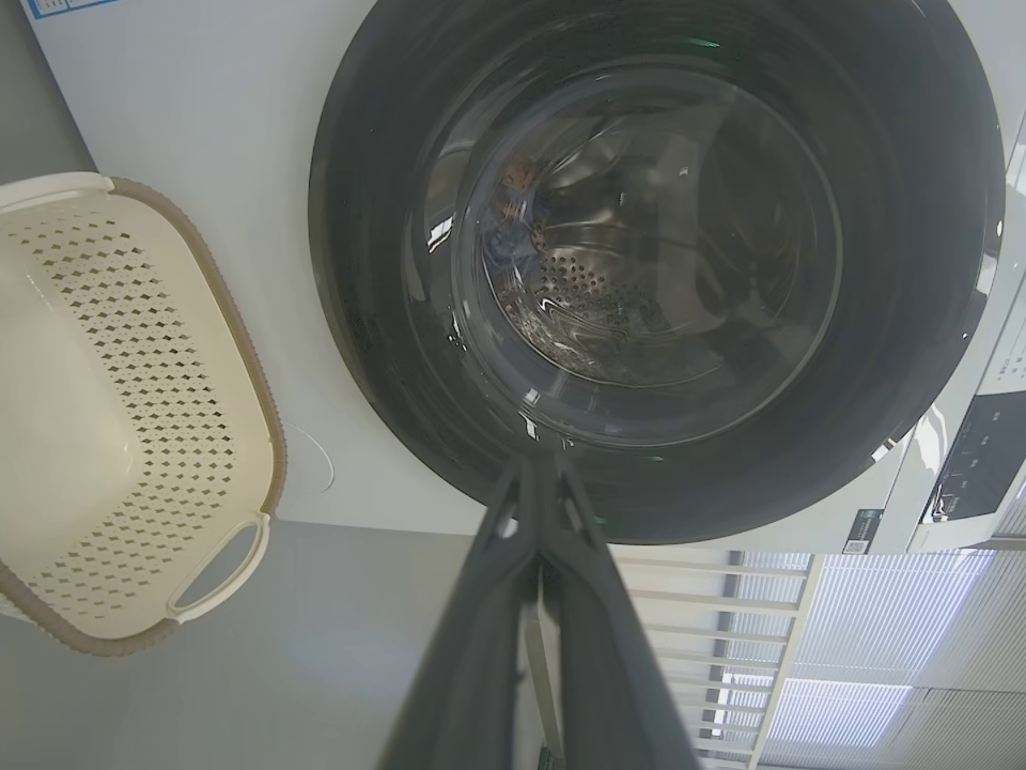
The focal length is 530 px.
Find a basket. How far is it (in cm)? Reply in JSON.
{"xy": [76, 450], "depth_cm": 42.0}
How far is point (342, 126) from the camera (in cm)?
33.5
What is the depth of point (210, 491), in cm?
45.9
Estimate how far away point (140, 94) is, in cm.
37.9
